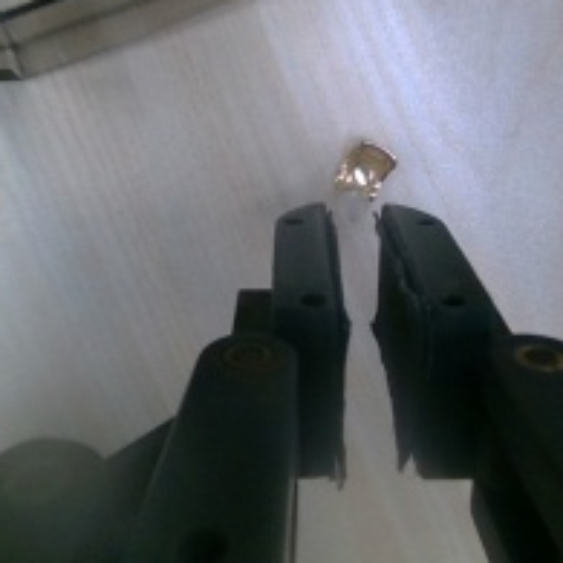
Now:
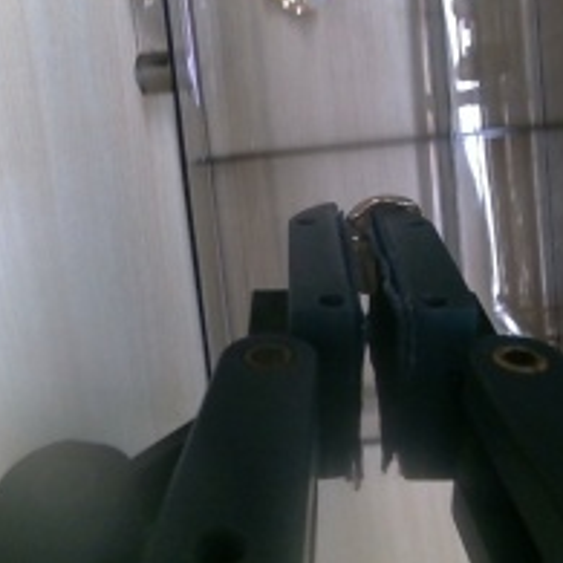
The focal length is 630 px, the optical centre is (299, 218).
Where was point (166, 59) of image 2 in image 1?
out of view
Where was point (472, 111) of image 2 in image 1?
out of view
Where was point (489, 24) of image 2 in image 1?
out of view
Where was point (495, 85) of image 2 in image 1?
out of view
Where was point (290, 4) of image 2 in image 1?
out of view
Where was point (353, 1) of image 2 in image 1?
out of view
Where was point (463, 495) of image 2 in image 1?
on the gripper
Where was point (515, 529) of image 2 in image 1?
on the gripper
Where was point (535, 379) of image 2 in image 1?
on the gripper
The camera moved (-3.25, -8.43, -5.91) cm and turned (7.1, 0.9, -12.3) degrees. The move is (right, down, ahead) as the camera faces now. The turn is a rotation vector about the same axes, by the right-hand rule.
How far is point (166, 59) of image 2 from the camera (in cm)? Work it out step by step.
In image 1: out of view, so can't triangulate
Estimated depth ≈ 15.3 cm
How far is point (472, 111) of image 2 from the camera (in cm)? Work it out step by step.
In image 1: out of view, so can't triangulate
Estimated depth ≈ 17.2 cm
